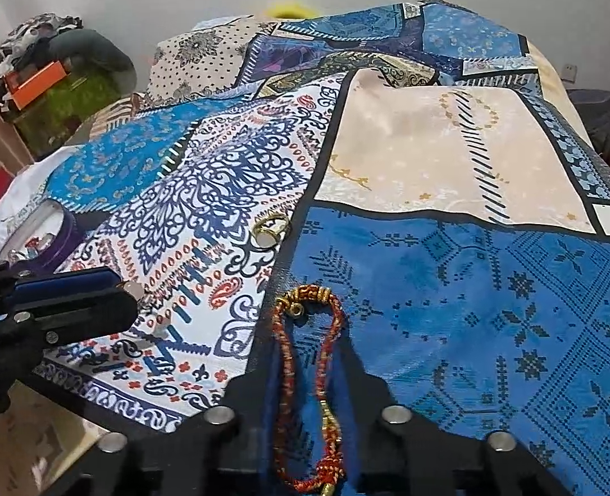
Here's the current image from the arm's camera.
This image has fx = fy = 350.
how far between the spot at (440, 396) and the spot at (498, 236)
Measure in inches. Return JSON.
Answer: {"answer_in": 3.4}
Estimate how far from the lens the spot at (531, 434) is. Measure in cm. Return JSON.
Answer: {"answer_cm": 8.3}
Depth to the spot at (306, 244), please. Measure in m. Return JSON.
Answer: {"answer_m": 0.154}
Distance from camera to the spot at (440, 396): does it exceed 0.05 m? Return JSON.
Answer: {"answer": true}
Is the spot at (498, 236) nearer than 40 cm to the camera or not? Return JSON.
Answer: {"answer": true}
